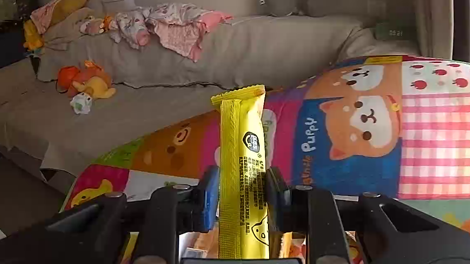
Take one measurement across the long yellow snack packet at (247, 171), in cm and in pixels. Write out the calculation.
True size: about 1.9 cm
Edges: (219, 173), (265, 171)
Size in the image = sqrt((265 - 219)^2 + (173 - 171)^2) = 46 px
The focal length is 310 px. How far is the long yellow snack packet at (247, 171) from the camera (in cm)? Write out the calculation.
Depth = focal length * true size / size in the image = 310 * 1.9 / 46 = 12.8 cm
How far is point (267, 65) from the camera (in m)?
1.216
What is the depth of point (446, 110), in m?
0.449
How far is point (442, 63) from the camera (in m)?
0.554
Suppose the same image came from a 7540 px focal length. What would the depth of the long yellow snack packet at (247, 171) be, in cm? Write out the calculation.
Depth = focal length * true size / size in the image = 7540 * 1.9 / 46 = 311.4 cm
